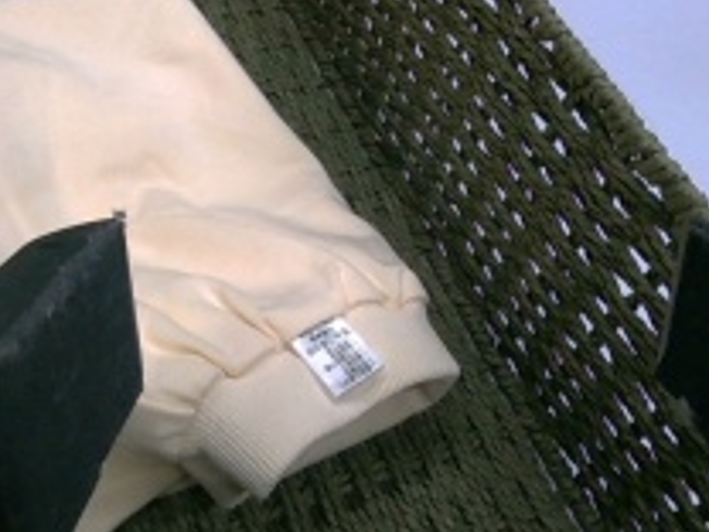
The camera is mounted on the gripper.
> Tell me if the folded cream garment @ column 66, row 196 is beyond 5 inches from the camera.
yep
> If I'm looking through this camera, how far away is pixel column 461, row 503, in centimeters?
23.7
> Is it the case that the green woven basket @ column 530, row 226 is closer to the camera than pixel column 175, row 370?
nope
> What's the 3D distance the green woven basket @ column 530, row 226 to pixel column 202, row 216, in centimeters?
10.2
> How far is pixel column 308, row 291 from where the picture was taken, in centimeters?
21.7
